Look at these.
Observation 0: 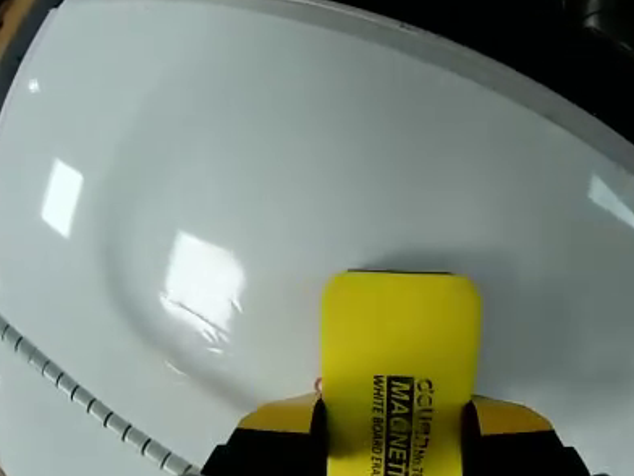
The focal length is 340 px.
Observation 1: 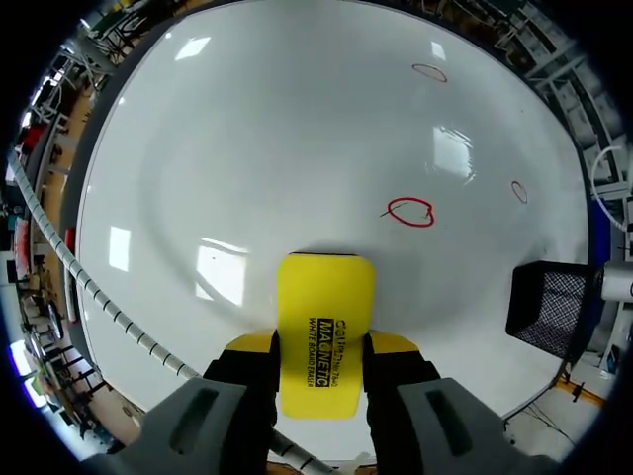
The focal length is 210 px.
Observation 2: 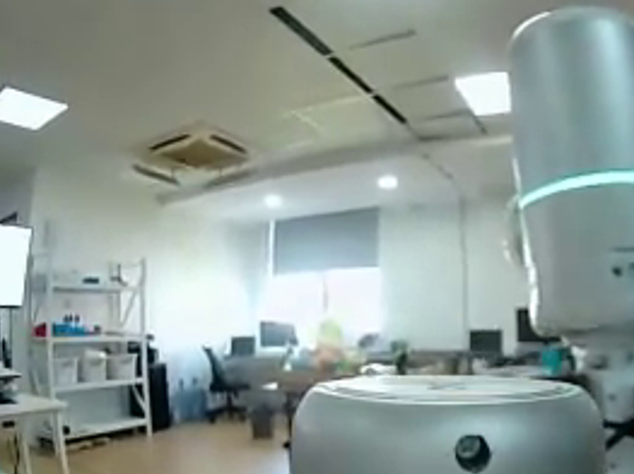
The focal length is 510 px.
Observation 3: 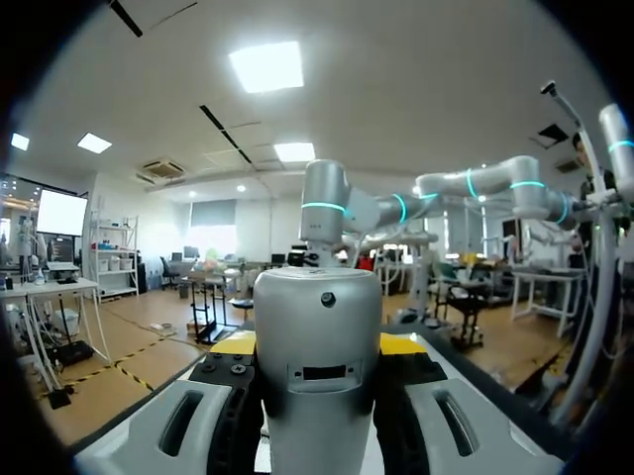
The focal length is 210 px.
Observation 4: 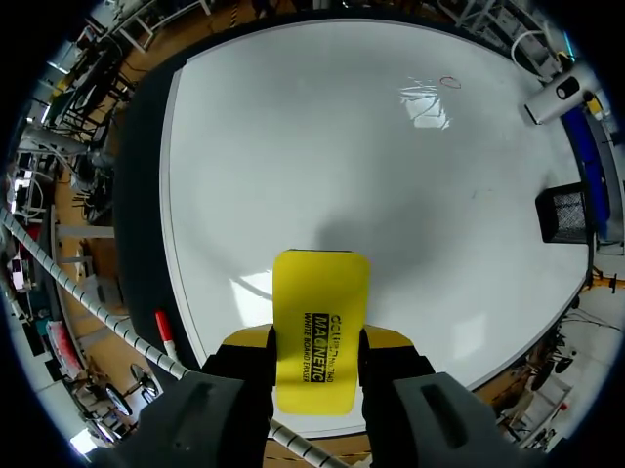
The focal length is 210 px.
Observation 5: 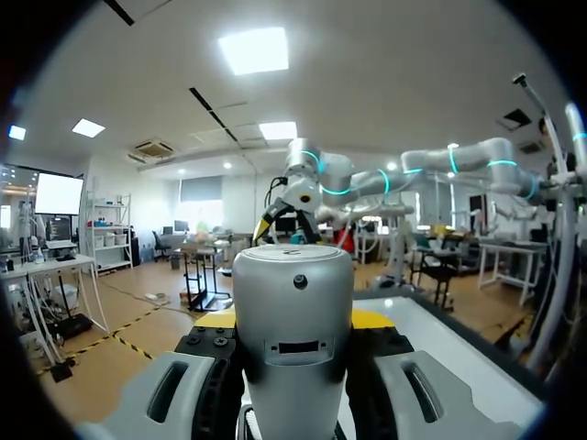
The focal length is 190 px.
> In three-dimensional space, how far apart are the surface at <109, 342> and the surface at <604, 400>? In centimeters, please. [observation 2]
530.9 centimeters
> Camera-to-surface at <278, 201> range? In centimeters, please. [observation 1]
12.7 centimeters
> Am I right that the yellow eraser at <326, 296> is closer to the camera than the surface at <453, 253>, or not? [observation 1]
yep
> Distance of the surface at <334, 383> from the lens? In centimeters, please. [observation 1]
9.4 centimeters
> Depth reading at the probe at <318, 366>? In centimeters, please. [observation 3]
6.4 centimeters
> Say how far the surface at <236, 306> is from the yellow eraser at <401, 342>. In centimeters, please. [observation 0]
7.9 centimeters
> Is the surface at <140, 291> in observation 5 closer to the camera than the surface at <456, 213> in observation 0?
nope
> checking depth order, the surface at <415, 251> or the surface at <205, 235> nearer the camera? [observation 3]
the surface at <415, 251>
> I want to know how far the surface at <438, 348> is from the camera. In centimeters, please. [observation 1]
13.1 centimeters
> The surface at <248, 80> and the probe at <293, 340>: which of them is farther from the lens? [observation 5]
the surface at <248, 80>
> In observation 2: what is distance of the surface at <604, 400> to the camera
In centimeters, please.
20.6 centimeters
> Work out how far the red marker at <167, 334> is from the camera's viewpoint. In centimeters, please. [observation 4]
18.3 centimeters
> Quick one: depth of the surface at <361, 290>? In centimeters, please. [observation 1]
9.8 centimeters
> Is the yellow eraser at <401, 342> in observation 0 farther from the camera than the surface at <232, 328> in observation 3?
nope
